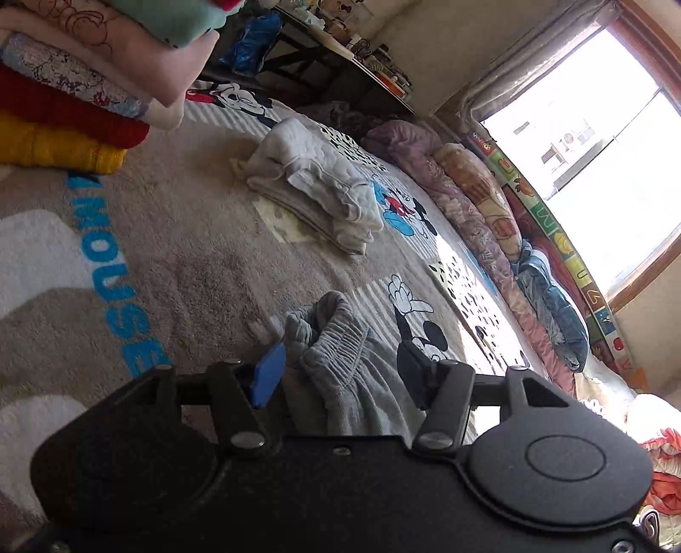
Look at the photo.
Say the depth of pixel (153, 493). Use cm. Approx. 3.9 cm.
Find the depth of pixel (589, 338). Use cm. Approx. 134.1 cm.
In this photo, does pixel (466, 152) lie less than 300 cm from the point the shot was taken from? Yes.
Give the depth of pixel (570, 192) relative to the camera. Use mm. Approx. 1416 mm.
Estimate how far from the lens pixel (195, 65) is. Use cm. Approx. 16.6 cm.
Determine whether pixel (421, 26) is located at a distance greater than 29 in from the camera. Yes.
